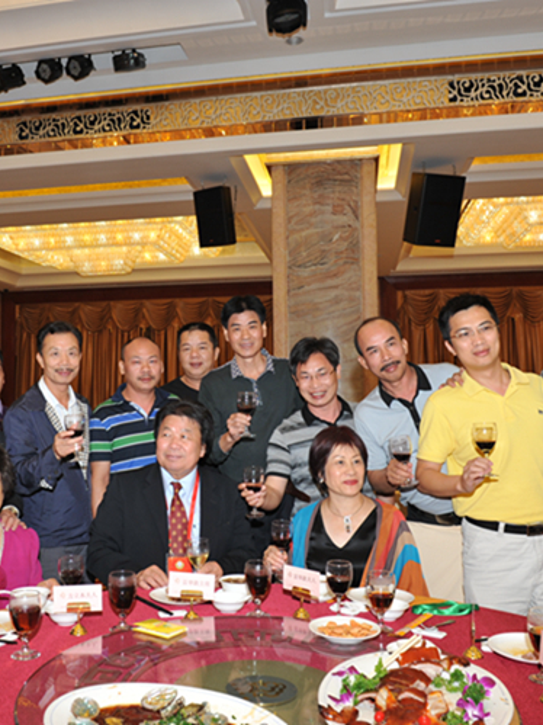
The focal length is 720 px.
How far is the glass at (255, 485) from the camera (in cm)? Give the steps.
Opposite edges: (254, 465), (254, 520)
Actual size: about 18.0 cm
Size in pixels = 520 - 465 = 55 px
Depth = focal length * actual size / size in pixels = 720 * 18.0 / 55 = 235.6 cm
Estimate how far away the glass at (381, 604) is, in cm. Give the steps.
Opposite edges: (381, 569), (381, 633)
Actual size: about 16.5 cm
Size in pixels = 633 - 569 = 64 px
Depth = focal length * actual size / size in pixels = 720 * 16.5 / 64 = 185.6 cm
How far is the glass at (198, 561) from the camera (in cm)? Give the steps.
Opposite edges: (200, 539), (198, 619)
Actual size: about 25.9 cm
Size in pixels = sqrt((200 - 198)^2 + (619 - 539)^2) = 80 px
Depth = focal length * actual size / size in pixels = 720 * 25.9 / 80 = 233.1 cm
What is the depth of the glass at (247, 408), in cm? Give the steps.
Opposite edges: (247, 390), (247, 438)
Actual size: about 17.0 cm
Size in pixels = 438 - 390 = 48 px
Depth = focal length * actual size / size in pixels = 720 * 17.0 / 48 = 255.0 cm
